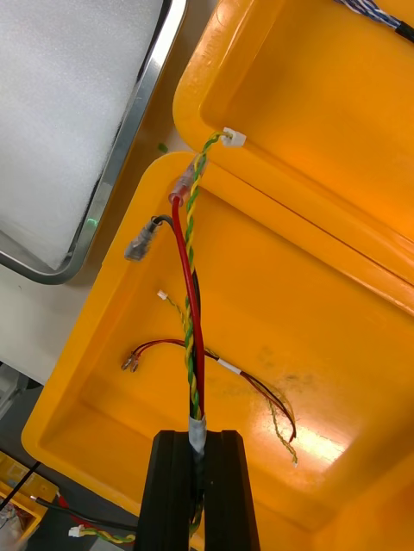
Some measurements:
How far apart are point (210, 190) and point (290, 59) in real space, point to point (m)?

~0.110 m

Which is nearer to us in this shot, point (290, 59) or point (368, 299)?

point (290, 59)

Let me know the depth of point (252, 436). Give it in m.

~0.338 m

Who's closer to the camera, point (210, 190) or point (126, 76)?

point (210, 190)

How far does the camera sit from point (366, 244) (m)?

~0.194 m

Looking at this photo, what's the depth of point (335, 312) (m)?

~0.279 m

